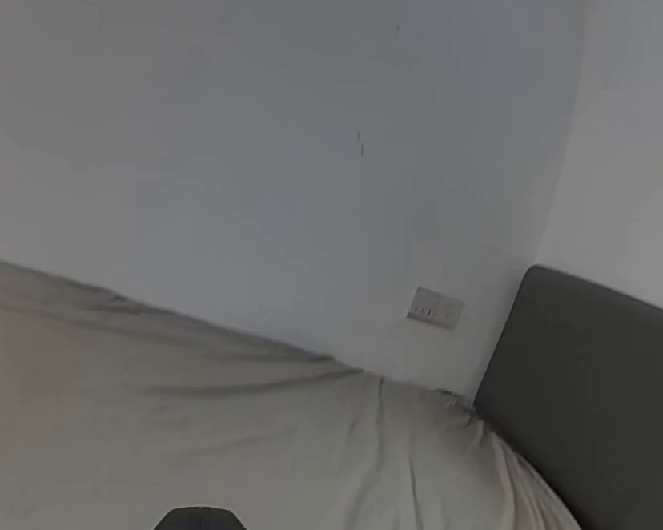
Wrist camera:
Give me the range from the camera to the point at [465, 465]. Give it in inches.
Approx. 39.0 in.
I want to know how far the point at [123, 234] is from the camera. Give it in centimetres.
Approx. 124.2 cm.
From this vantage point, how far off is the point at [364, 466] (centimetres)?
Approx. 82.6 cm.
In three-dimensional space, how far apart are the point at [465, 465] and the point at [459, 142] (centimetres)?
Approx. 92.1 cm.
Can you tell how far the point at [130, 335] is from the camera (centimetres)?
Approx. 102.4 cm.
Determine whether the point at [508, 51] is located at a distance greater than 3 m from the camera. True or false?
False.
